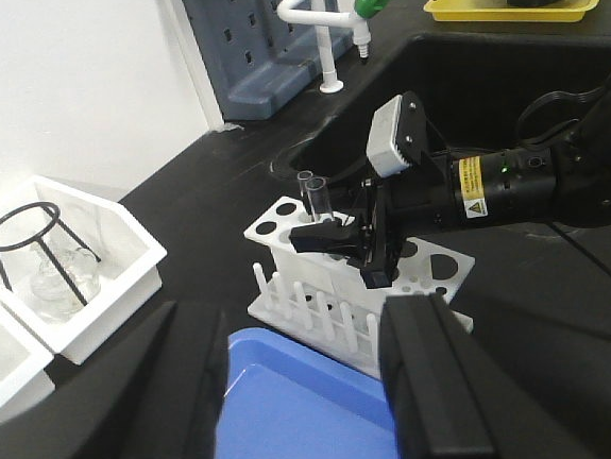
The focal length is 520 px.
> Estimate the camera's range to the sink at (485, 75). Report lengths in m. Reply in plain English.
The sink at (485, 75) sits 1.046 m from the camera.
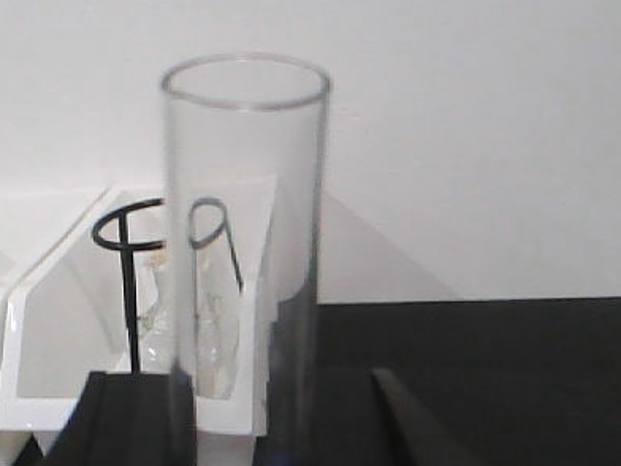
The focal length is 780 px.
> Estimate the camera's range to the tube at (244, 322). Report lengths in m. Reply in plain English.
The tube at (244, 322) sits 0.409 m from the camera.
